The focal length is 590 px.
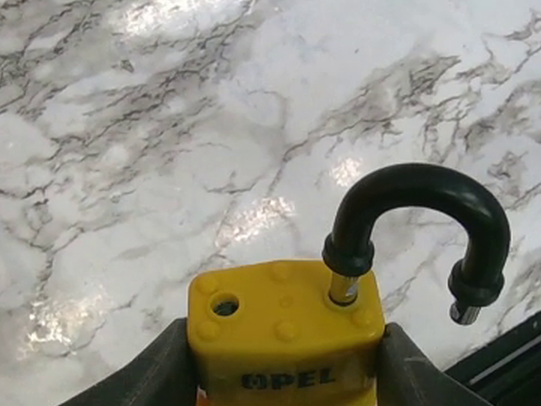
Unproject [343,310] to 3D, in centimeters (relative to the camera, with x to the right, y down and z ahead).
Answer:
(1.6, 2.4, 13.0)

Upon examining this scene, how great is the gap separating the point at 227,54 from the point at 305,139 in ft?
0.216

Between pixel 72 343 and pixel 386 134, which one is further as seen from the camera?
pixel 386 134

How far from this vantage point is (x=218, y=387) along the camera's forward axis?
0.130m

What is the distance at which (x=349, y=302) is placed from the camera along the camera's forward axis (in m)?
0.130

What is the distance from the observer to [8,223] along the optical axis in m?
0.312

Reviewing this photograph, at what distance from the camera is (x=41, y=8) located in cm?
30.4

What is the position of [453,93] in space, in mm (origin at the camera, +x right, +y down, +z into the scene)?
(121, -72, 388)

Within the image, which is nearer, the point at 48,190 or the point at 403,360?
the point at 403,360

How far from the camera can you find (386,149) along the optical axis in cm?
37.8

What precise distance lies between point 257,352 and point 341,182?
0.255m

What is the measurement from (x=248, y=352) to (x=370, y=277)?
0.112ft

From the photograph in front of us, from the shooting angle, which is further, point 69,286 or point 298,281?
point 69,286

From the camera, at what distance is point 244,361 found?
12.5 centimetres

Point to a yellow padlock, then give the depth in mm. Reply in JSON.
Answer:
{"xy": [284, 351], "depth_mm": 124}

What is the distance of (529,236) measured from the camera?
16.85 inches

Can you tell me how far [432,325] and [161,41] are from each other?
0.851ft

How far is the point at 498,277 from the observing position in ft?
0.364
